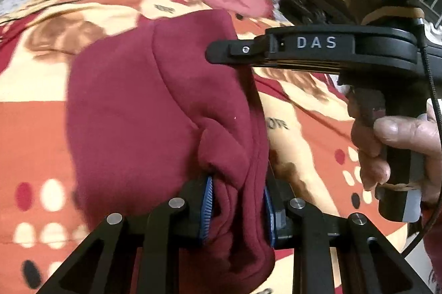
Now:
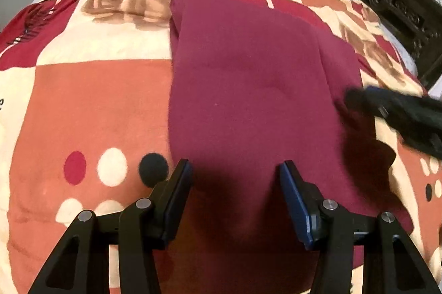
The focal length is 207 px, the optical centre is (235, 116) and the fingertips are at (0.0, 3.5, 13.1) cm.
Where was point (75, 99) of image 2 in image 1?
[20, 136]
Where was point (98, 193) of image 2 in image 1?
[44, 218]
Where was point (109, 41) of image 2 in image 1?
[45, 82]
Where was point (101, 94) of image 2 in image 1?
[40, 132]
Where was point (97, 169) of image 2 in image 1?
[41, 197]
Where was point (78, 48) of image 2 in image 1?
[20, 88]
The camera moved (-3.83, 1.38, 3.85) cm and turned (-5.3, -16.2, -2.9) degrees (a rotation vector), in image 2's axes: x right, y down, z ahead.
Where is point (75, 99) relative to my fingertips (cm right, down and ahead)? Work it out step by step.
Match in image 1: (20, 136)
Lens distortion: too large to triangulate
Estimated depth ≈ 17.2 cm
Right of the camera ≈ -17.1 cm
Down from the camera ≈ -1.8 cm
Offset = (right, down, depth) - fingertips = (-17.1, -1.8, 17.2) - (0.0, 3.5, 13.1) = (-17.1, -5.3, 4.1) cm
Would the fingertips close on that exact spot? no
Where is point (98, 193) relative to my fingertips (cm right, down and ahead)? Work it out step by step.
Match in image 1: (44, 218)
Lens distortion: too large to triangulate
Estimated depth ≈ 14.4 cm
Right of the camera ≈ -12.0 cm
Down from the camera ≈ 6.8 cm
Offset = (right, down, depth) - fingertips = (-12.0, 6.8, 14.4) - (0.0, 3.5, 13.1) = (-12.0, 3.3, 1.3) cm
Would the fingertips close on that exact spot? no
